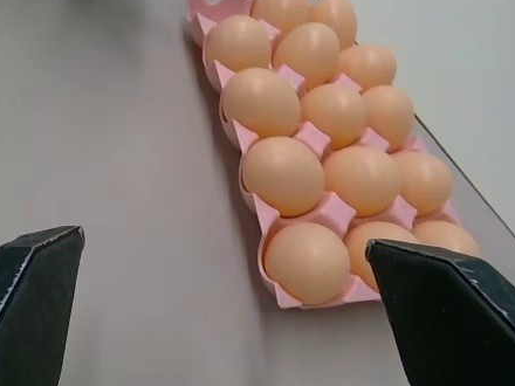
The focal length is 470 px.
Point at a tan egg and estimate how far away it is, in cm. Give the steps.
Pixel: (361, 174)
Edges: (333, 152), (392, 202)
Span in pixels = √((392 - 333)² + (202 - 152)²) = 77 px
True span ≈ 4.2 cm
Distance from the camera = focal length · true span / span in pixels = 470 · 4.2 / 77 = 25.6 cm
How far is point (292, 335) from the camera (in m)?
0.231
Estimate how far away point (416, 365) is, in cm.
8.4
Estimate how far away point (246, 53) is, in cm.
26.9
